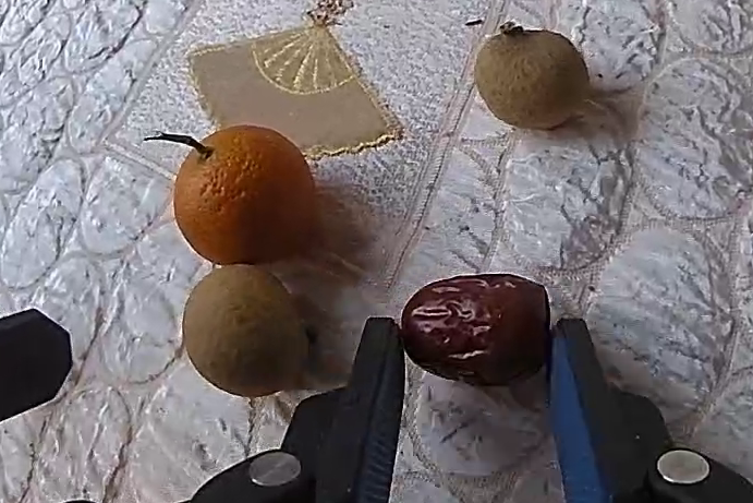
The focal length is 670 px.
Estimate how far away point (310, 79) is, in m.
0.18
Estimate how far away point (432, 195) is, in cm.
15.7
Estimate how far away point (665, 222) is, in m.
0.14
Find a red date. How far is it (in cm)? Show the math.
Location: (476, 330)
Endpoints: (400, 330), (550, 330)
Size in the image = 550 - 400 = 150 px
Real size: about 2.7 cm
Depth = focal length * real size / size in the image = 670 * 2.7 / 150 = 12.1 cm
